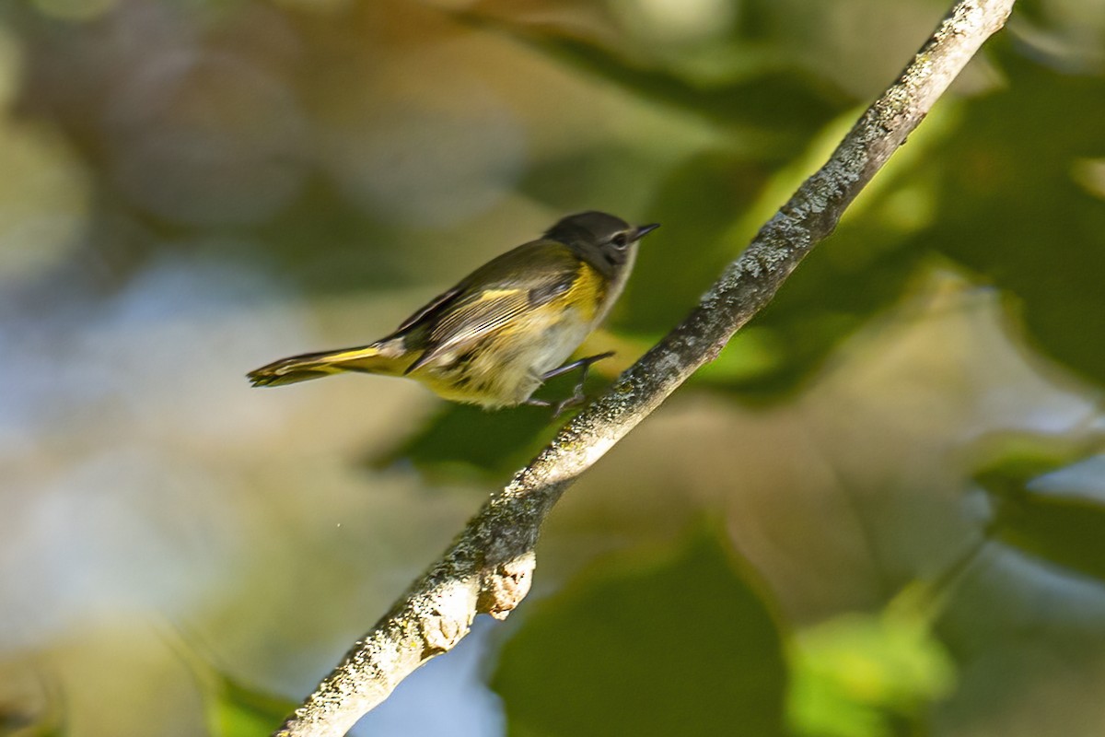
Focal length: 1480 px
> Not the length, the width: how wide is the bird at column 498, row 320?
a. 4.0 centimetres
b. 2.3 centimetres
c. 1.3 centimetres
a
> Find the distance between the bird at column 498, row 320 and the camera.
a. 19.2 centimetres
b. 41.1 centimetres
b
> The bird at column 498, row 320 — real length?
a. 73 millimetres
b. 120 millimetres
b
